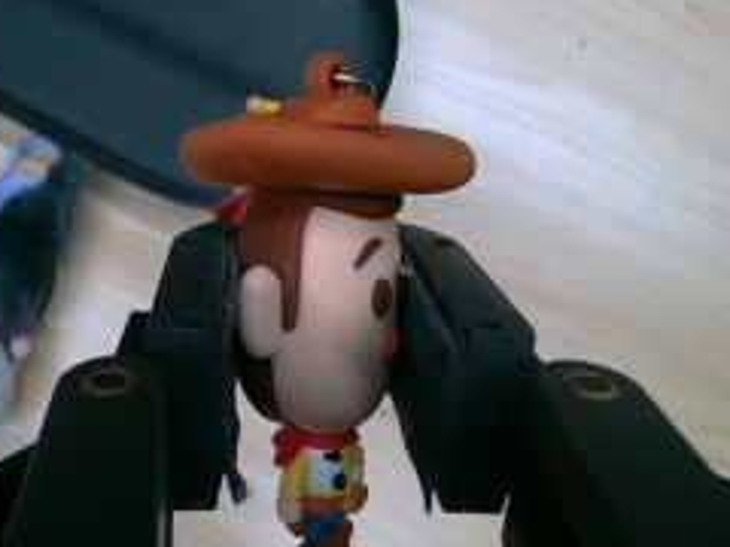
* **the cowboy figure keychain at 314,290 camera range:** 90mm.
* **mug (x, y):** No mug visible.
